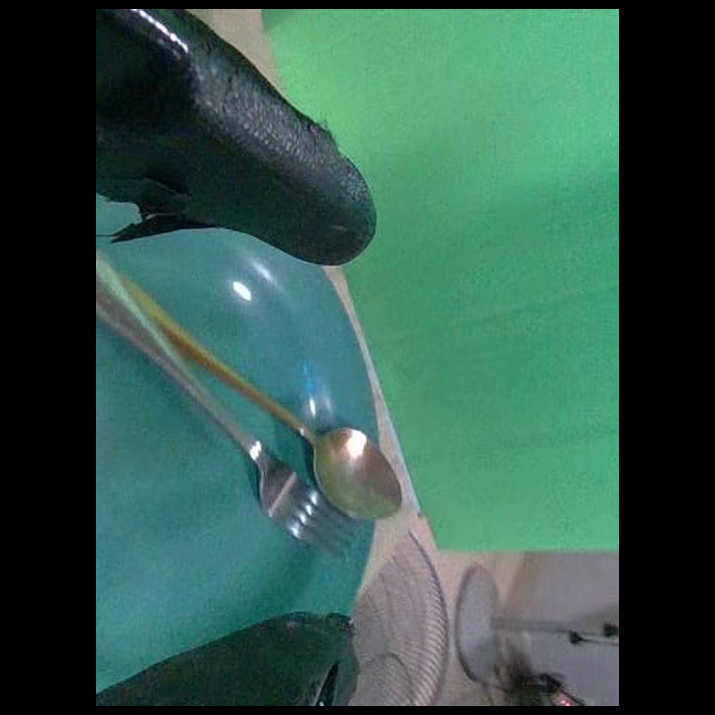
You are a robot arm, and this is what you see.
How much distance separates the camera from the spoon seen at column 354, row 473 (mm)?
Around 300 millimeters.
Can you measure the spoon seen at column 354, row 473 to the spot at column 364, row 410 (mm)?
Around 43 millimeters.
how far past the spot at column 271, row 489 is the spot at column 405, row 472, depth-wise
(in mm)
Around 131 millimeters.
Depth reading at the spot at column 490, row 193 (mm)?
Around 326 millimeters.
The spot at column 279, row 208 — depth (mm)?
Around 80 millimeters.
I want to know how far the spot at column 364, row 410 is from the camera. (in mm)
Around 329 millimeters.
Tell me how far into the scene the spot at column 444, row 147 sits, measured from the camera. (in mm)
Around 332 millimeters.
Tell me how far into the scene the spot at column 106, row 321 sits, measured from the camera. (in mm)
Around 233 millimeters.
